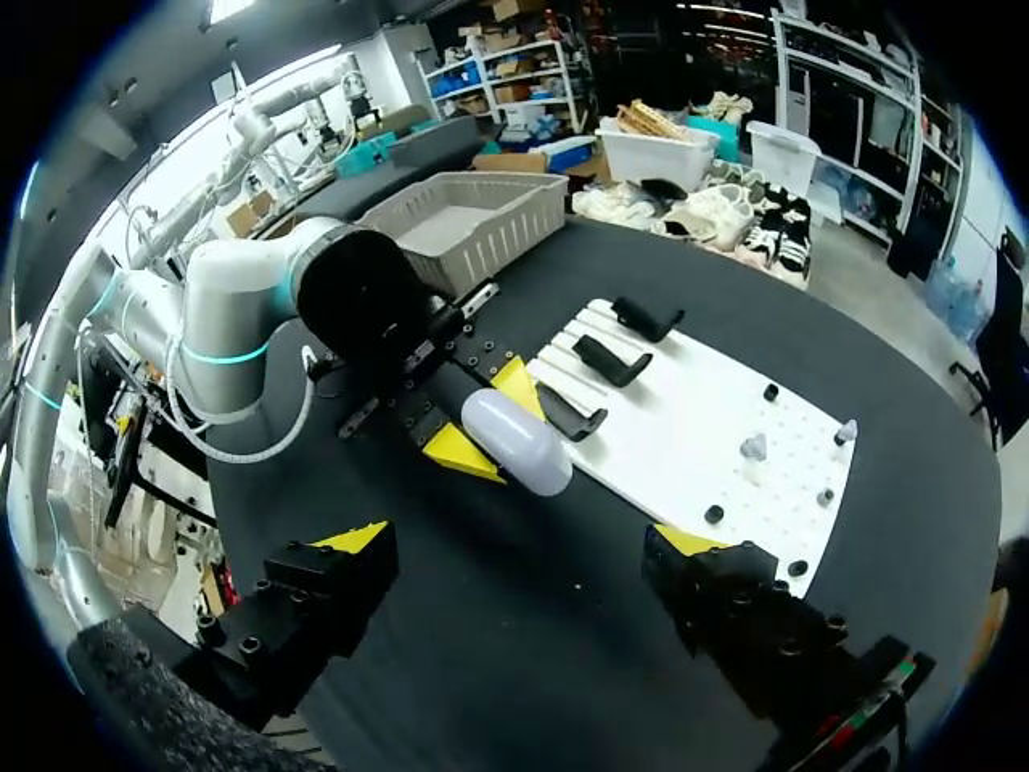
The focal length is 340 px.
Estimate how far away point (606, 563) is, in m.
0.208
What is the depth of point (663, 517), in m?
0.209
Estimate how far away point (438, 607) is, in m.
0.213
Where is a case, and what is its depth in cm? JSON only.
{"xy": [515, 444], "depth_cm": 12.7}
